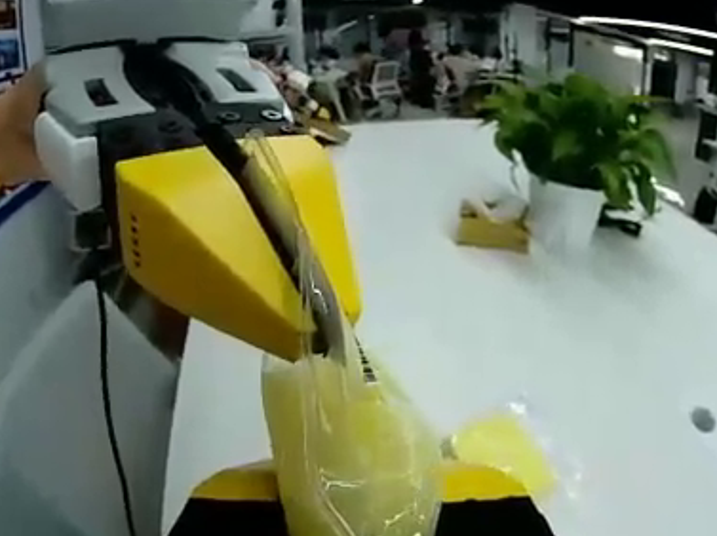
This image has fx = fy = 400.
Give me the range from the camera to the spot at pixel (x=563, y=137).
=> ~53.9 cm
What's the camera depth reading for the white table at (x=641, y=350)?
=> ~44.7 cm
I'm wondering how far the small yellow box at (x=491, y=232) is from the potted plant at (x=575, y=141).
=> ~22.2 cm
Tell me how much more distant the small yellow box at (x=491, y=232) is than the potted plant at (x=575, y=141).
=> ~14.0 cm
depth from camera for the spot at pixel (x=561, y=419)
=> ~37.5 cm
Compared with the spot at pixel (x=630, y=466), is the spot at pixel (x=130, y=164) closer to the camera? Answer yes or no.
=> Yes
I'd like the distance from the camera to the spot at pixel (x=586, y=59).
=> ~432.6 cm
what is distance of the spot at pixel (x=326, y=306) to the camera
=> ~6.6 cm
